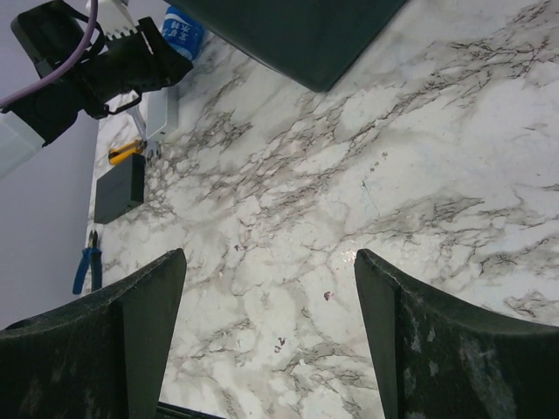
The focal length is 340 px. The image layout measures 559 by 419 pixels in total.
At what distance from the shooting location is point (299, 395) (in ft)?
1.167

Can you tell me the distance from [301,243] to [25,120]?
35.3 cm

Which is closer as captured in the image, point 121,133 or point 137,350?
point 137,350

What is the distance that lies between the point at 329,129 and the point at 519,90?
181 millimetres

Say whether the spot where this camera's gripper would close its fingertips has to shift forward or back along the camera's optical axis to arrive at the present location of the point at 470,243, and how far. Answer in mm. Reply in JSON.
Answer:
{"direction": "forward", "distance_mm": 129}

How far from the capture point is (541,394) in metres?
0.047

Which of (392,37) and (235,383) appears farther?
(235,383)

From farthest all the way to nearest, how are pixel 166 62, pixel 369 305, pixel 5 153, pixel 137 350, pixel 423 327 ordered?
pixel 166 62, pixel 5 153, pixel 369 305, pixel 137 350, pixel 423 327

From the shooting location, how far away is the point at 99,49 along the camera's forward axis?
469 mm

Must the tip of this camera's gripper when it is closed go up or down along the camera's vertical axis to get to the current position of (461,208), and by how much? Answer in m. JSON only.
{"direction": "up", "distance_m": 0.023}

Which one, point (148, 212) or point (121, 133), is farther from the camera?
point (121, 133)

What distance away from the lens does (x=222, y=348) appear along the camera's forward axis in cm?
44.0

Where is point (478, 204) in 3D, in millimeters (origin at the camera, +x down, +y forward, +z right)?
(-6, 279, 161)

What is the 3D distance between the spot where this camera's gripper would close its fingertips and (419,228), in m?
0.204

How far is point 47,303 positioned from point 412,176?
0.806m

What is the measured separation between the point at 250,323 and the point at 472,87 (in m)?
0.342

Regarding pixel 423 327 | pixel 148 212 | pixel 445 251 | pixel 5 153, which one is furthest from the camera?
pixel 148 212

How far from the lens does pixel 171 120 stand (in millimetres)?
607

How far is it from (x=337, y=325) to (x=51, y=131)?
1.336 feet

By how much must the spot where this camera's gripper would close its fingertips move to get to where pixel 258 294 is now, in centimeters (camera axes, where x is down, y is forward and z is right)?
(8.1, 26.7, -2.2)

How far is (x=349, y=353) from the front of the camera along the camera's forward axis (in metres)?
0.328

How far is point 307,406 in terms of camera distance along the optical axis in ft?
1.137

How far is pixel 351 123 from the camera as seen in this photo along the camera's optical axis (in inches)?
14.69

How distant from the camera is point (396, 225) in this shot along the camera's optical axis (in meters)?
0.321

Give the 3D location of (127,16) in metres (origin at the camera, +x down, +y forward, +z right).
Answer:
(-0.276, 0.476, -0.217)

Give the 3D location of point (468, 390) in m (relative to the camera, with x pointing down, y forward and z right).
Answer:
(0.033, 0.062, 0.034)

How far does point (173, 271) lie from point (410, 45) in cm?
33.3
